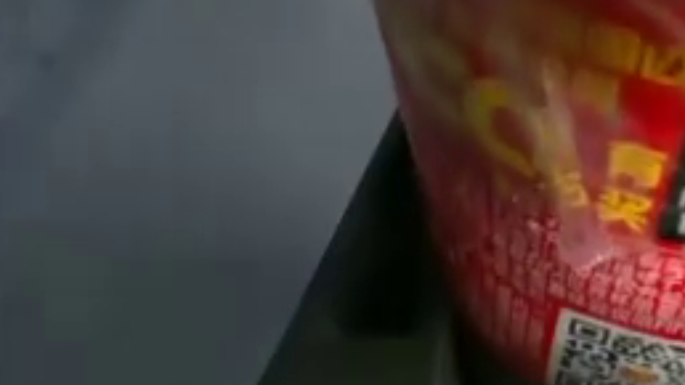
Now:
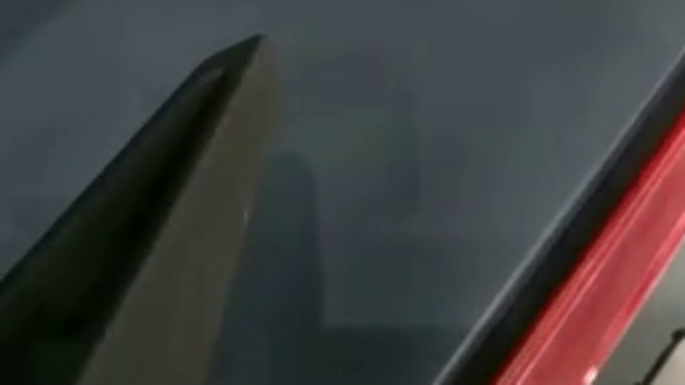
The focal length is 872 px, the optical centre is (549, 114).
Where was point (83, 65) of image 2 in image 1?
out of view
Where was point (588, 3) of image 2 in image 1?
out of view
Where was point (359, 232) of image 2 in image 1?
out of view
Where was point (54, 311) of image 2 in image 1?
on the gripper
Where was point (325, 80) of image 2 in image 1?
out of view
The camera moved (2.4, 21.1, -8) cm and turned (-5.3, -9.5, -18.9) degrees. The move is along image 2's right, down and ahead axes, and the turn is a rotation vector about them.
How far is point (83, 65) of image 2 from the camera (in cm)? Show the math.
In image 1: out of view, so can't triangulate
Depth ≈ 21.9 cm
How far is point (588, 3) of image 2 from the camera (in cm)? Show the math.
In image 1: out of view, so can't triangulate
Depth ≈ 24.7 cm
